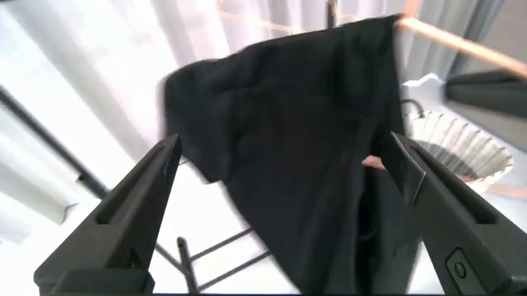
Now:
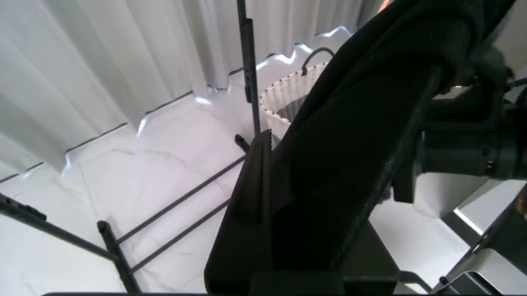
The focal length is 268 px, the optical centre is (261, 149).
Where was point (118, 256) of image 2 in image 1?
[190, 273]
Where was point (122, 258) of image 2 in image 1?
[192, 275]
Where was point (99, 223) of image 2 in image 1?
[178, 238]
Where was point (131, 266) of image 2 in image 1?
[199, 284]
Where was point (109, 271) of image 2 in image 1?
[179, 284]
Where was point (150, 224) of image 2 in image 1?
[220, 248]
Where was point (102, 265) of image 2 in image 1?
[175, 277]
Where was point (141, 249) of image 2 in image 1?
[209, 270]
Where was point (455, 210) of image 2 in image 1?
out of view
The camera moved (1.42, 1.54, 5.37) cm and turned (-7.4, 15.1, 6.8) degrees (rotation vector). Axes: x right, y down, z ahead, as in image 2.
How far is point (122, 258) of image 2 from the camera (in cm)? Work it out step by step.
In image 1: (192, 275)
Lens distortion: small
Corrected for the turn = (192, 275) rotated by (7.4, -15.1, -6.8) degrees = (131, 257)
Disparity in x = 131 − 122 = 9 px, too small to triangulate
Estimated depth ≈ 105.6 cm
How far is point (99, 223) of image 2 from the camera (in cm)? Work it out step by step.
In image 1: (178, 238)
Lens distortion: small
Corrected for the turn = (178, 238) rotated by (7.4, -15.1, -6.8) degrees = (108, 223)
Disparity in x = 108 − 99 = 9 px, too small to triangulate
Estimated depth ≈ 112.8 cm
